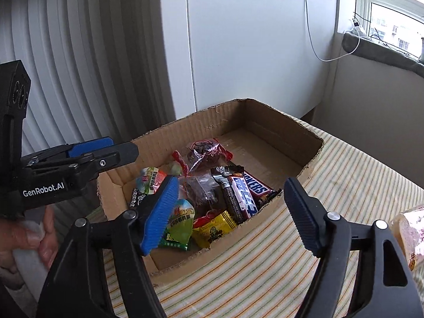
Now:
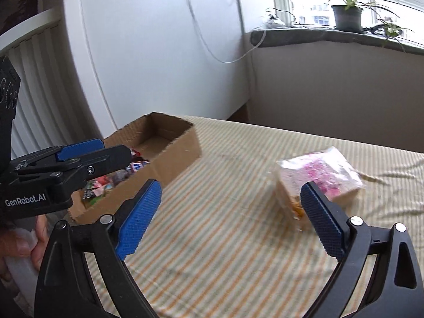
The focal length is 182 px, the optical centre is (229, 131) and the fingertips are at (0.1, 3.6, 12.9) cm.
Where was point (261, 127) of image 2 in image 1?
[366, 155]
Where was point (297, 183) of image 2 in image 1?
[414, 241]
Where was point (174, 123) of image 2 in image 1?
[284, 124]
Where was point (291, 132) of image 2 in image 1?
[391, 170]
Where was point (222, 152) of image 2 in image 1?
[332, 178]
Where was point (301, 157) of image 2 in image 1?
[417, 211]
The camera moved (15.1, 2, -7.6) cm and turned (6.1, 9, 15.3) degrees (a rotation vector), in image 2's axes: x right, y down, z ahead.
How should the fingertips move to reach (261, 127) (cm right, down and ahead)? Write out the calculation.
Same point in image 1: (366, 155)
Lens distortion: too large to triangulate
Depth ≈ 37.8 cm
Right of the camera ≈ 6.8 cm
Down from the camera ≈ -0.9 cm
Offset = (right, down, depth) - fingertips = (6.8, -0.9, 37.8) - (0.1, 3.6, 12.9) = (6.7, -4.5, 24.9) cm
Between the fingers? no
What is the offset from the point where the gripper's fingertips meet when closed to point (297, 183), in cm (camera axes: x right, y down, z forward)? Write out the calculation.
Same point in image 1: (414, 241)
Lens distortion: too large to triangulate
Depth ≈ 19.5 cm
Right of the camera ≈ 7.9 cm
Down from the camera ≈ 6.0 cm
Offset = (right, down, depth) - fingertips = (7.9, 6.0, 19.5) - (0.1, 3.6, 12.9) = (7.8, 2.4, 6.6) cm
Between the fingers? no
